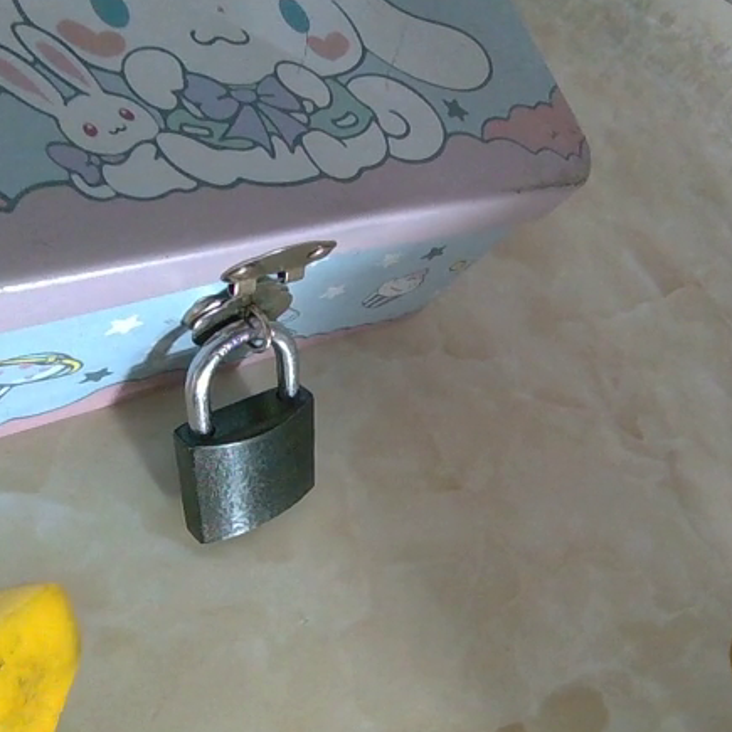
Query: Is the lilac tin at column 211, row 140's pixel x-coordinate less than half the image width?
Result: yes
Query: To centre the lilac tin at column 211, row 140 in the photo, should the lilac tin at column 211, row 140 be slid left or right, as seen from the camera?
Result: right
